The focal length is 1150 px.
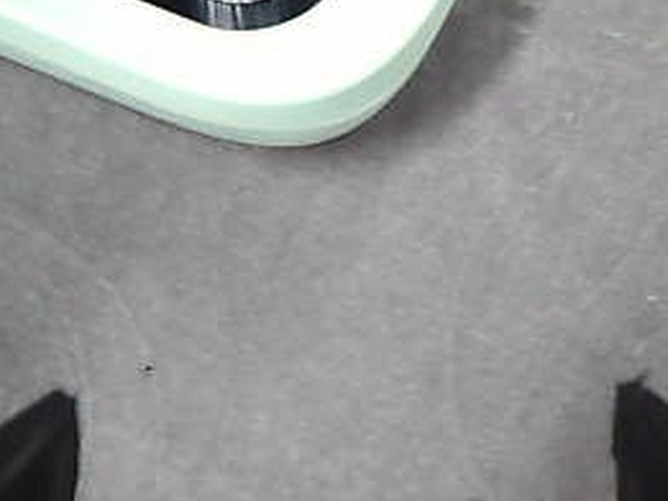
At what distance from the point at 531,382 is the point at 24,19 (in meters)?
0.157

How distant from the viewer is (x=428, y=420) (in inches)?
11.63

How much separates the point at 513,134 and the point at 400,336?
0.069 m

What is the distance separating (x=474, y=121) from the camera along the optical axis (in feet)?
1.082

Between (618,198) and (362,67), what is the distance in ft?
0.295

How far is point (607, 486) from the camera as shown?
0.945ft

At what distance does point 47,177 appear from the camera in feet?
1.064

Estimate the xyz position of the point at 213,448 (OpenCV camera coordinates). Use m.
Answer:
(-0.030, 0.049, 0.294)

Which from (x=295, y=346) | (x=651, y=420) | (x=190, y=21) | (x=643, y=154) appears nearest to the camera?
(x=651, y=420)

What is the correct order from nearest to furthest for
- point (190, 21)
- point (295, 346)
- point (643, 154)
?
point (190, 21), point (295, 346), point (643, 154)

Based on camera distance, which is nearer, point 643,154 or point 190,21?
point 190,21

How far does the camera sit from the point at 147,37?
0.276m

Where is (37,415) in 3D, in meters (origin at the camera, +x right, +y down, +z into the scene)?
(-0.029, 0.016, 0.115)

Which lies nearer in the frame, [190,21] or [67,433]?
[67,433]

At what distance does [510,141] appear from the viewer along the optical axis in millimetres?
327

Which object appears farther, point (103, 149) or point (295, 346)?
point (103, 149)

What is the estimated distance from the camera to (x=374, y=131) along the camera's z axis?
0.329 metres

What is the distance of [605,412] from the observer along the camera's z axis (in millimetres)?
296

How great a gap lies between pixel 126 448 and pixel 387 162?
105 mm

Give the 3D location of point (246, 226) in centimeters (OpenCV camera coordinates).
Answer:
(-2.4, -0.7, 31.8)

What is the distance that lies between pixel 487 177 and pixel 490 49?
4.3 cm

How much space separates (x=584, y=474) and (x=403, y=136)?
0.104m

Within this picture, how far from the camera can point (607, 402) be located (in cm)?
29.7
